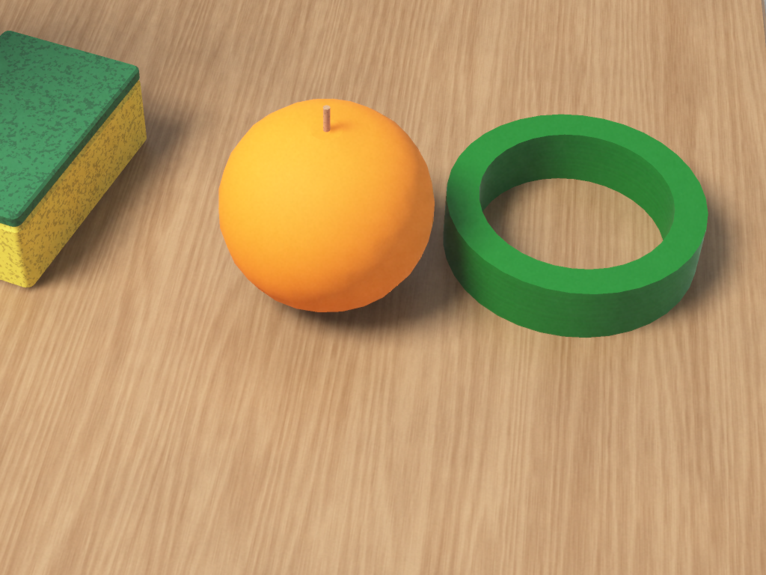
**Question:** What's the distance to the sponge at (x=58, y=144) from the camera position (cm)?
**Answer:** 57.4 cm

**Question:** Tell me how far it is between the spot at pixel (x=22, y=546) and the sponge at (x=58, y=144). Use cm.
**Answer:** 16.0 cm

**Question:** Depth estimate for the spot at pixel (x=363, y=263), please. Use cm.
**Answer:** 52.9 cm

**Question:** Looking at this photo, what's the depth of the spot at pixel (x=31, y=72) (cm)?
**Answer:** 60.4 cm

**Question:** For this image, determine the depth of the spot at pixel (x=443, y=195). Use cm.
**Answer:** 61.8 cm

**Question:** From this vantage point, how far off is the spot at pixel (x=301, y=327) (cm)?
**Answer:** 56.6 cm

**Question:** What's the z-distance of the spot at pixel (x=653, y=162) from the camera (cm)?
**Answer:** 59.9 cm

